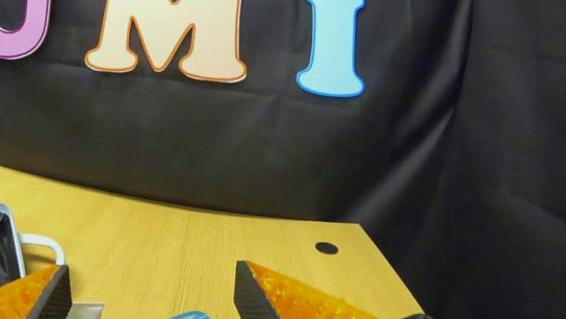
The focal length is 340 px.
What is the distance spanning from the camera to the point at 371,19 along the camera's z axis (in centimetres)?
77.2

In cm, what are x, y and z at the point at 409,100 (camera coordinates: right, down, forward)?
(35.8, -16.1, 85.6)

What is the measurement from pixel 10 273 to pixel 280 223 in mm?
594

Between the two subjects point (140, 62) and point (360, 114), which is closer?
point (140, 62)

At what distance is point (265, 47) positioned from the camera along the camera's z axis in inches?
28.22

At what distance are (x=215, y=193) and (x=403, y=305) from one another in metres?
0.521

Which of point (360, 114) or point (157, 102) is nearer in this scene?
point (157, 102)

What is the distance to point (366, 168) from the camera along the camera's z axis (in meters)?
0.859

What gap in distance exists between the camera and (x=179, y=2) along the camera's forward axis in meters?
0.640

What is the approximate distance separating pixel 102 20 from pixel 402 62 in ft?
2.466

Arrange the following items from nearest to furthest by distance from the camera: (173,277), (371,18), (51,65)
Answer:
(173,277), (51,65), (371,18)

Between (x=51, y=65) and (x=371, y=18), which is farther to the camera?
(x=371, y=18)

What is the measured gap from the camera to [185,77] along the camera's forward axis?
0.684 m

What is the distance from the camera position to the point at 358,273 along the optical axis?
2.146 feet

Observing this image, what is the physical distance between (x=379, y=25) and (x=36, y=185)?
3.215 ft

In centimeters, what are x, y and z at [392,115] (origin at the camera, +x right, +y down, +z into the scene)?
(29.6, -11.7, 83.9)

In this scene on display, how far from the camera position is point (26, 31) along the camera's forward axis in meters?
0.541

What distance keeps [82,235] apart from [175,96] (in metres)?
0.388

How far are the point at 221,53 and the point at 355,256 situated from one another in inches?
23.29

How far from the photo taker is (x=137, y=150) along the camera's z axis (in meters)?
0.705

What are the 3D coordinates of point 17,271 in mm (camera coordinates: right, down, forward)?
(-342, 195, 330)

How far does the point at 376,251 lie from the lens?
29.81 inches

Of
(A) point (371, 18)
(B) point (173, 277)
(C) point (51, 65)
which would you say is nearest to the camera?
(B) point (173, 277)
